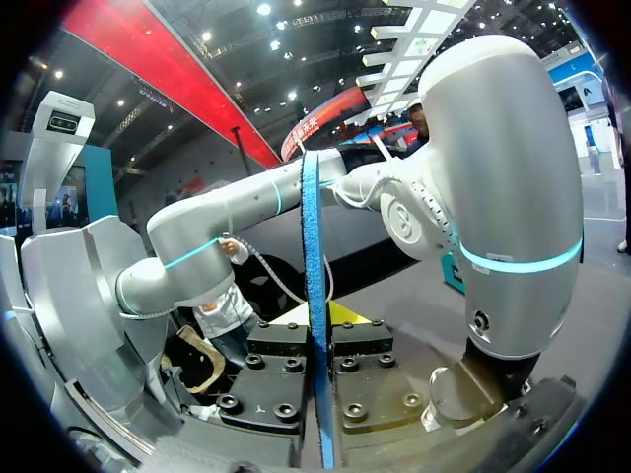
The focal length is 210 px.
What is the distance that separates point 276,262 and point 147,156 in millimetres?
5977

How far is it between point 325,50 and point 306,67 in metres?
0.77

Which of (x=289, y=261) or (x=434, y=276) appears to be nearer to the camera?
(x=434, y=276)

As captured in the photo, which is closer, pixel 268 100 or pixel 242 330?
pixel 242 330

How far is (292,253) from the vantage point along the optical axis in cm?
265.7

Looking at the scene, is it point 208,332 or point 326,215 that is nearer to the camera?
point 208,332

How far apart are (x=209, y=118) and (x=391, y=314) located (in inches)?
253.07

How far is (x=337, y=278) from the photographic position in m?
2.71

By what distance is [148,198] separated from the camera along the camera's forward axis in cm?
528.7

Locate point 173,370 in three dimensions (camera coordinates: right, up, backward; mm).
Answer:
(-793, -775, -714)

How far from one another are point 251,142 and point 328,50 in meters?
3.77

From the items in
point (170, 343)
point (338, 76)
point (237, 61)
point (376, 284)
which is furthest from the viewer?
point (338, 76)

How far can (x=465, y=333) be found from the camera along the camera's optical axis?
400mm

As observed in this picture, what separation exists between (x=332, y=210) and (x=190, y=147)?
574.3 cm

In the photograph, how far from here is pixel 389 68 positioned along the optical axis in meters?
5.04

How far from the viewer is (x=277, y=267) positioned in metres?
2.67

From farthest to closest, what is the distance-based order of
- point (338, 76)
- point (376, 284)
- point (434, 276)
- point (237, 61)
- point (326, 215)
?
point (338, 76)
point (237, 61)
point (326, 215)
point (376, 284)
point (434, 276)

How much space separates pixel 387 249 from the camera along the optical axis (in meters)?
2.66

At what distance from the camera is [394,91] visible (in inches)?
234.21

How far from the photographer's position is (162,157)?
522.7 centimetres

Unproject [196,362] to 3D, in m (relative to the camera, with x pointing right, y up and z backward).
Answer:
(-1.111, -1.222, -1.347)

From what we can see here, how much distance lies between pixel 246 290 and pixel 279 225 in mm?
1023

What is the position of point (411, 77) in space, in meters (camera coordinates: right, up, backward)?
(3.181, 5.188, -5.375)
